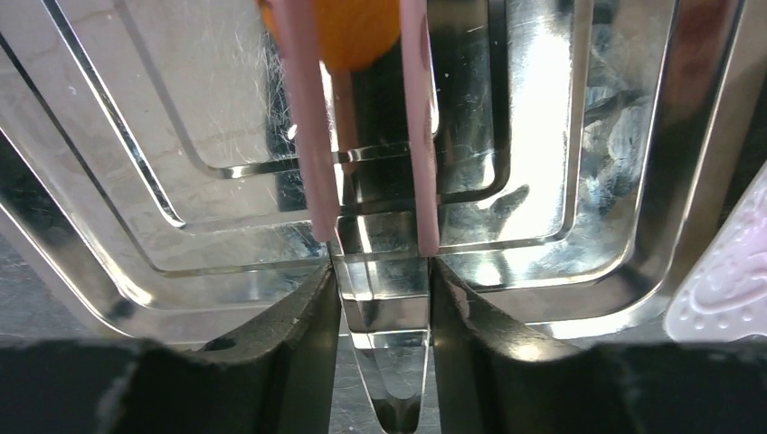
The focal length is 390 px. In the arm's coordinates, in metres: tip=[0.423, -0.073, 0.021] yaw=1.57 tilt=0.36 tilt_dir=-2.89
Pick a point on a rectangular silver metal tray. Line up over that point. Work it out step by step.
Rectangular silver metal tray: at (587, 146)
Spot straight below the gripper: (386, 255)
Offset right in the image ≈ 0.066 m
Offset up in the image ≈ 0.047 m
Image right, in the arm's axes = (cos(yaw), sin(yaw)) = (cos(1.57), sin(1.57)) = (0.001, 1.000)
Image up, in the arm's axes = (-sin(yaw), cos(yaw)) = (-1.000, 0.001)
Move = offset right × image right + offset up × image up = 0.066 × (0.001, 1.000) + 0.047 × (-1.000, 0.001) = (-0.047, 0.066) m
New position = tip + move = (0.423, -0.073) + (-0.047, 0.066) = (0.376, -0.007) m
Length of the move = √((-0.047)² + 0.066²) = 0.081 m
Lined up to begin with (within 0.02 m)? 0.081 ≥ 0.02, so no
